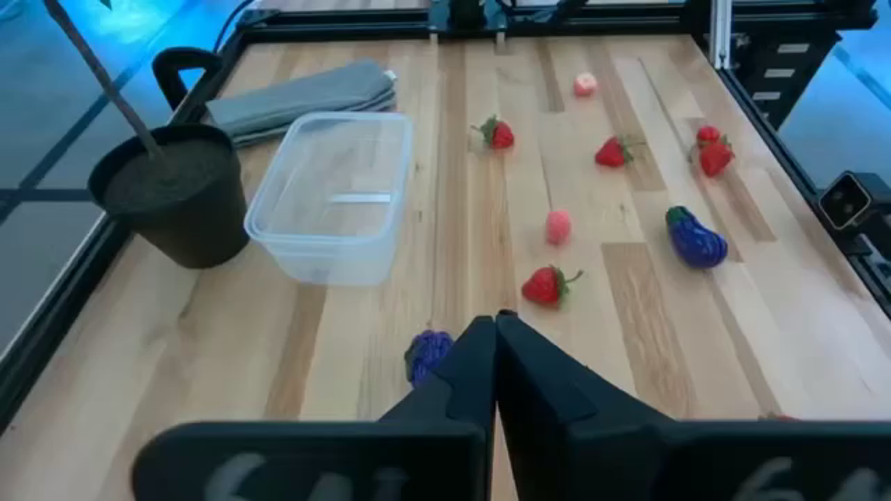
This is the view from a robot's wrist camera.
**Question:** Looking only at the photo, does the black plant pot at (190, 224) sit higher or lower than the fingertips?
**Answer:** higher

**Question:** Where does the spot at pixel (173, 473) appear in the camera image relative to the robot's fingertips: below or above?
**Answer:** below

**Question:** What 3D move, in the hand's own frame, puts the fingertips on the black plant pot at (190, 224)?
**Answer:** left by 23.4 cm, down by 5.1 cm and forward by 27.2 cm

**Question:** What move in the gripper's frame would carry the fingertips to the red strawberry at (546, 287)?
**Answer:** right by 7.2 cm, down by 10.4 cm and forward by 26.0 cm

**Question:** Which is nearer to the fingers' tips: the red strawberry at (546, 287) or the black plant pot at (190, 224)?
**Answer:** red strawberry

